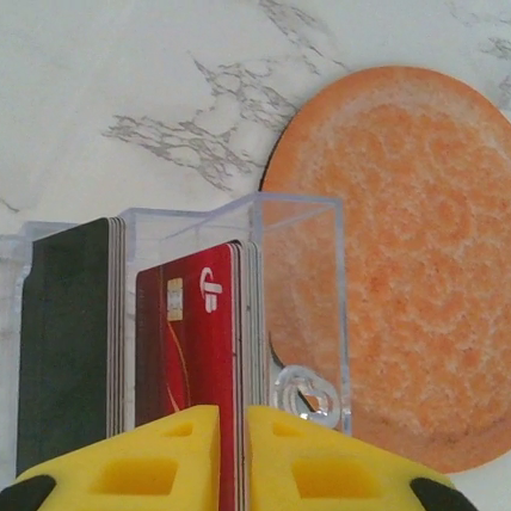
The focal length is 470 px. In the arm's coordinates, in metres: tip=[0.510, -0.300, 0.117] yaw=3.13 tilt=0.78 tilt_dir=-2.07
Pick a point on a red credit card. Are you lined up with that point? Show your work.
Red credit card: pixel (201, 334)
Going straight down, the gripper lands at: (233, 430)
Gap right in the picture ≈ -0.005 m
Gap up in the picture ≈ 0.019 m
Picture right, in the arm's axes = (cos(yaw), sin(yaw)) = (cos(3.13), sin(3.13)) = (-1.000, 0.012)
Picture up, in the arm's axes = (-sin(yaw), cos(yaw)) = (-0.012, -1.000)
Move = gap right · picture right + gap up · picture up = -0.005 · (-1.000, 0.012) + 0.019 · (-0.012, -1.000) = (0.005, -0.019) m
New position = tip + move = (0.510, -0.300) + (0.005, -0.019) = (0.515, -0.319) m
Distance to move = √(0.005² + (-0.019)²) = 0.01965 m
Lined up (within 0.02 m)? 0.01965 < 0.02, so yes
